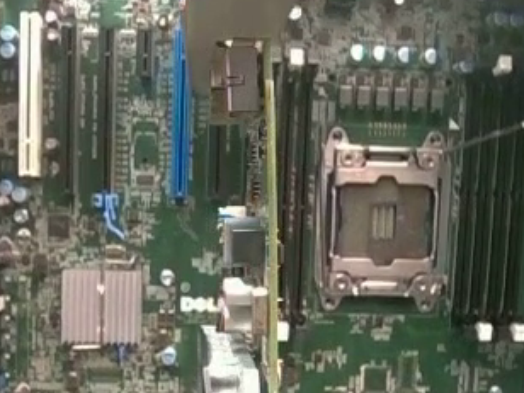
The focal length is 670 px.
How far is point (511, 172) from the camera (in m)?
0.380
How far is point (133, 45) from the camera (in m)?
0.367
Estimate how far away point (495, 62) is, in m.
0.372
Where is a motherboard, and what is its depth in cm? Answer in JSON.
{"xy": [125, 199], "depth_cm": 37.5}
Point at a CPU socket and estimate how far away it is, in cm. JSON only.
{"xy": [381, 245], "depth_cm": 38.0}
